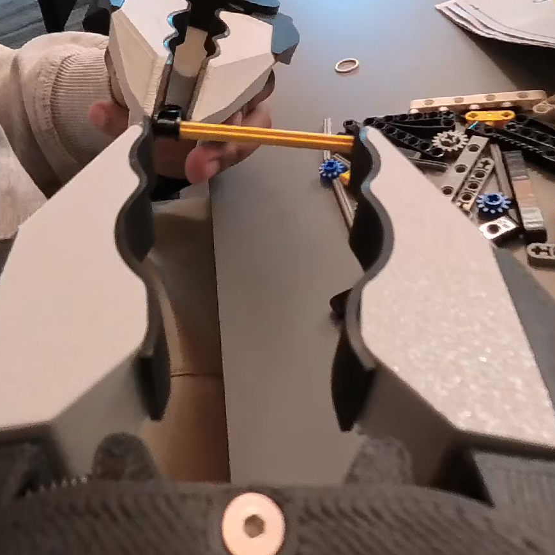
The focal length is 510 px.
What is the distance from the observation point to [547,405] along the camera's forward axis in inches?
2.81

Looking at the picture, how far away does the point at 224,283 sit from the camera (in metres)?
0.255

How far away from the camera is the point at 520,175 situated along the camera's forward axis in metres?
0.236

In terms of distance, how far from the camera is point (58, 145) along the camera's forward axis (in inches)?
12.11

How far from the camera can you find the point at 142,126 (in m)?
0.122

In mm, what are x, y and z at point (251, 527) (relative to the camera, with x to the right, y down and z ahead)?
(-3, 24, 58)

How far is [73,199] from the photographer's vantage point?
3.89 inches

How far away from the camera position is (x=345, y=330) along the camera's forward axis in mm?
82

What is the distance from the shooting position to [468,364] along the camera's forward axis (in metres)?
0.075

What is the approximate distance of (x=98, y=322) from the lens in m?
0.078
